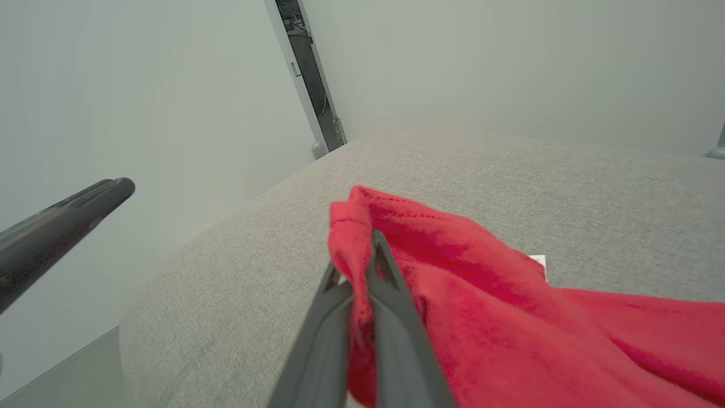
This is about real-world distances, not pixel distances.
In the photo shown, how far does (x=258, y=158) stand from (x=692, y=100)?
0.853m

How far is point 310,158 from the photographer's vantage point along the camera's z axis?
0.958 meters

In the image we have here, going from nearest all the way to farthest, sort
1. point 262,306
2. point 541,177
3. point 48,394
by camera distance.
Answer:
1. point 262,306
2. point 541,177
3. point 48,394

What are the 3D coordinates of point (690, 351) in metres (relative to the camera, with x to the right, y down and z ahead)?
(0.160, 0.072, 0.159)

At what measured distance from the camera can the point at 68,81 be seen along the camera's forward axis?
596 mm

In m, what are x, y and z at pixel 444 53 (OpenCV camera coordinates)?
(0.181, -0.335, 0.760)

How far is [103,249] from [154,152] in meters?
0.245

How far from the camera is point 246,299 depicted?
299mm

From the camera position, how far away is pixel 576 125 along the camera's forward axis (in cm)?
64.1

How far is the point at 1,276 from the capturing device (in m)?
0.130

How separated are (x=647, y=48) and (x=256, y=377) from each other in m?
0.682

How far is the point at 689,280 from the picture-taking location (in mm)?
197

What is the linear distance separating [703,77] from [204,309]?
723 mm

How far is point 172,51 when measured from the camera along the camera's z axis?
691 mm

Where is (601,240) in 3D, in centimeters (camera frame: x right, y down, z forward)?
(17.0, 2.6, 24.1)

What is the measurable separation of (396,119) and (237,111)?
1.422ft

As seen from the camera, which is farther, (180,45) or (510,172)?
(180,45)

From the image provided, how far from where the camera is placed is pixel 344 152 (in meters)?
0.530

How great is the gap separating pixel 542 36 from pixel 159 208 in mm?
864

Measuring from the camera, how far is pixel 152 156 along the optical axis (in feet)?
2.362

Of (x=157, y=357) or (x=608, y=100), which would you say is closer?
(x=157, y=357)

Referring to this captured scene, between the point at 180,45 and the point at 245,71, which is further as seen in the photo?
the point at 245,71

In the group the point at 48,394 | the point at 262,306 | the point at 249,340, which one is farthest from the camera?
the point at 48,394
